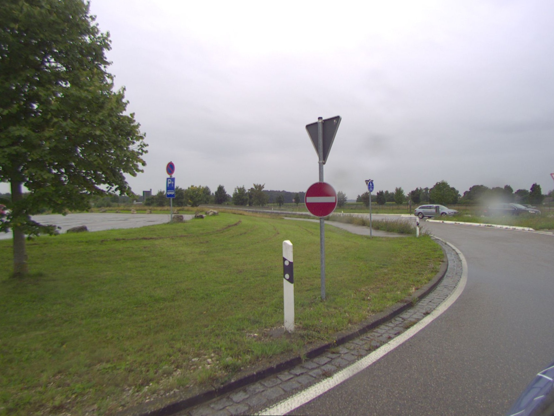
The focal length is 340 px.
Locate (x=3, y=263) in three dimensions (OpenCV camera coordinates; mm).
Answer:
(-5783, 1129, 7206)

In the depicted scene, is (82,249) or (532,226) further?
(532,226)

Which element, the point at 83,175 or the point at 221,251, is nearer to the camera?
the point at 83,175

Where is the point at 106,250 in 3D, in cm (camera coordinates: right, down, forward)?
(-449, 108, 903)

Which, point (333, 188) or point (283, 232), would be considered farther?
point (283, 232)

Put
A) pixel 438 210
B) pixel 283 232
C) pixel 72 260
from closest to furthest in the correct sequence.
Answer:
pixel 72 260 → pixel 283 232 → pixel 438 210

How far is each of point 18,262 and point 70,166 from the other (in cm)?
229

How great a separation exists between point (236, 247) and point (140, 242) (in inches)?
119

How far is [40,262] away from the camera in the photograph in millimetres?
7468

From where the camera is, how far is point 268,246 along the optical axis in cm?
1212

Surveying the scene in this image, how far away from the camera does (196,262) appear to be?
8.65 metres

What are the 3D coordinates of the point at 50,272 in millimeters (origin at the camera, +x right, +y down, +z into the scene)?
(-4521, 1234, 6802)

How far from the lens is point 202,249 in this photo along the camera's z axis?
10564 mm

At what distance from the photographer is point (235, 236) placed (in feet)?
45.3

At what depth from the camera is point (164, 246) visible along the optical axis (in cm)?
1038

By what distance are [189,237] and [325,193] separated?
25.0 ft

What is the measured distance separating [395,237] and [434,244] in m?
3.88

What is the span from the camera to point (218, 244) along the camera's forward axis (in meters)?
11.8

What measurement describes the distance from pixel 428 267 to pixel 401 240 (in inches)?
325

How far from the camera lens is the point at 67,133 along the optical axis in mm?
5386

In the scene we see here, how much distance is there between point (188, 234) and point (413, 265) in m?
7.91

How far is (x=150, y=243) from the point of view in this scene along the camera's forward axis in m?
10.4

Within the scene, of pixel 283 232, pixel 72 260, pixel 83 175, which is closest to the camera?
pixel 83 175
